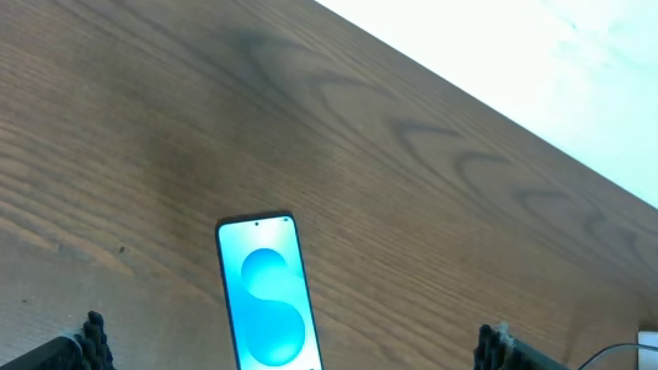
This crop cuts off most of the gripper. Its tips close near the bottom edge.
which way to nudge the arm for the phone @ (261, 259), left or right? left
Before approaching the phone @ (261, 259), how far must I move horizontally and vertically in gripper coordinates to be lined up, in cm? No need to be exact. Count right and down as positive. -3, 12
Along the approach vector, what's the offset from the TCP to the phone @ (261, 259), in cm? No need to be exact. 23
